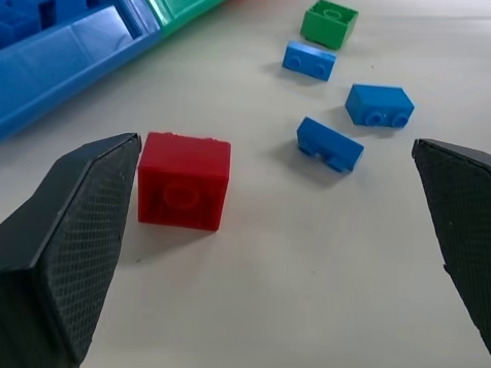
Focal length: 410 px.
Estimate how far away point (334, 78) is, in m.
0.260
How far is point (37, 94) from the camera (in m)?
0.153
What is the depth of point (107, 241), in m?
0.079
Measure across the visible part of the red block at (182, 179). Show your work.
Real size ~ 3.5 cm
Edge pixels: (177, 226), (188, 136)
Size in the image = sqrt((188 - 177)**2 + (226 - 136)**2) = 91 px
